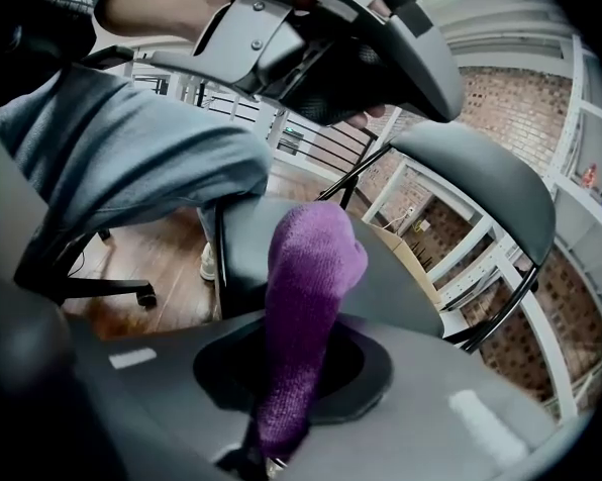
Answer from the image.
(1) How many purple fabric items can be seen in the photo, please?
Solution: One
(2) Need the farther of the point at [327, 176] and the point at [391, 158] from the camera. Tell me briefly.
Solution: My answer is the point at [327, 176].
(3) What is the distance between the camera and the point at [364, 205]? Report lengths in centimeters. Tell me briefly.
Solution: Close to 204.3 centimeters.
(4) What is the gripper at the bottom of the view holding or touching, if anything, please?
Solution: A purple knitted, sock-like cloth
(5) Which one's further back, the cloth seen at [307, 312] or the point at [402, 181]? Tell me briefly.
Solution: It would be the point at [402, 181].
(6) Please tell me the depth of the point at [328, 196] as seen from the camera. Report lengths in centimeters. Tell me briefly.
Solution: The camera is 38.3 centimeters from the point at [328, 196].
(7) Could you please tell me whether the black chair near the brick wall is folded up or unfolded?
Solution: Unfolded
